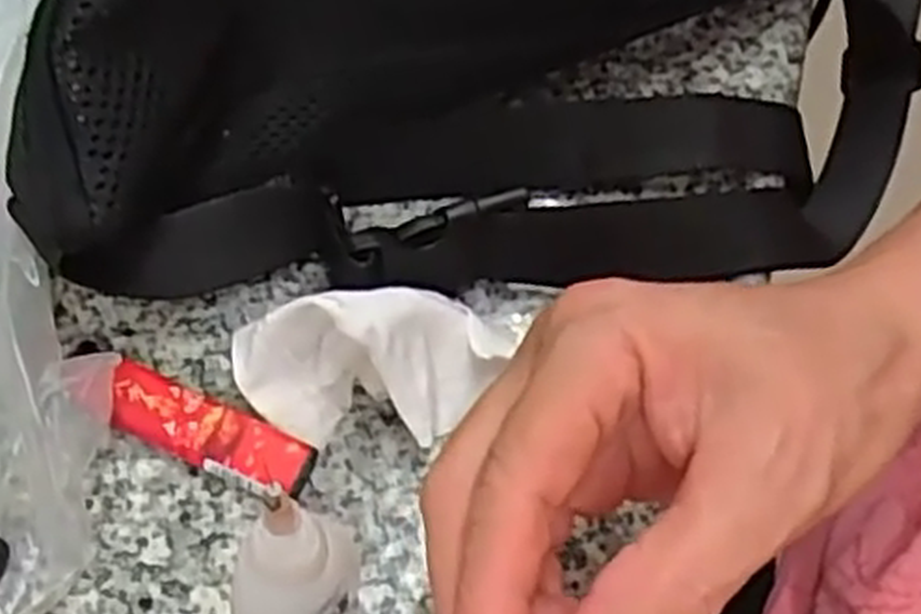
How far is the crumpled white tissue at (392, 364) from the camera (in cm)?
29.8
